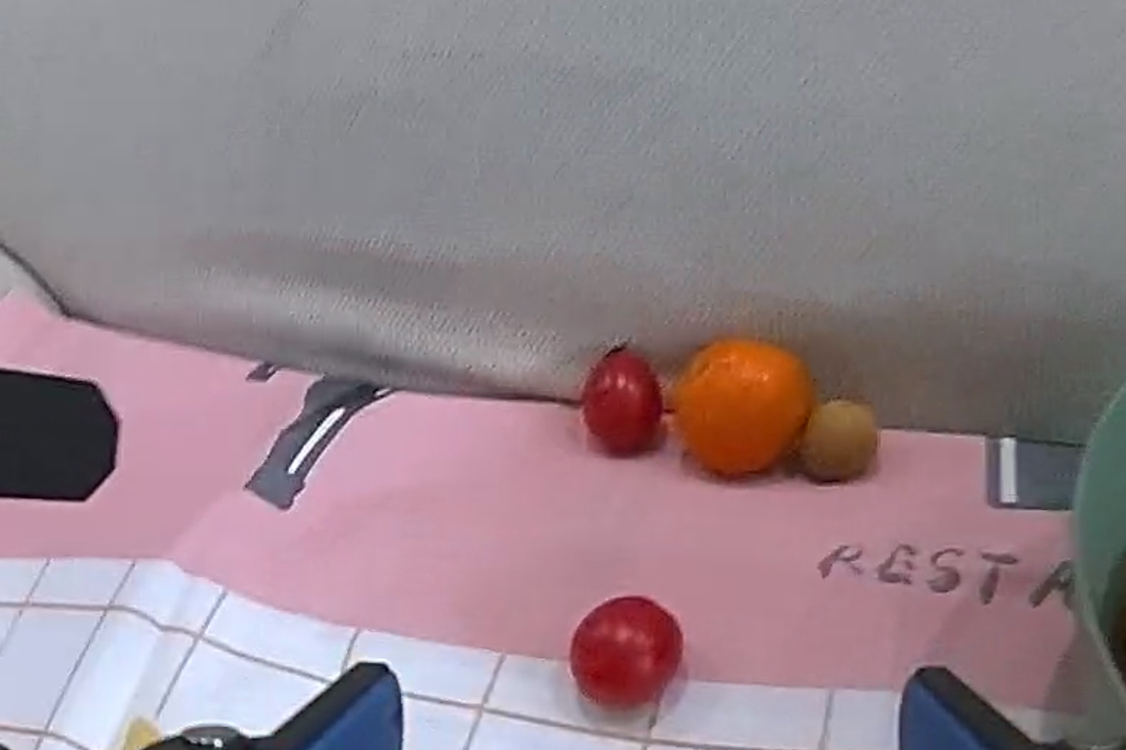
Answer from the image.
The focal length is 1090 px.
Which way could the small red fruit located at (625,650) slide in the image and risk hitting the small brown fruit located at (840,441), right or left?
right

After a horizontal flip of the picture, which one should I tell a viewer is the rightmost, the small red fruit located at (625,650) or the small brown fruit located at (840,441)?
the small red fruit

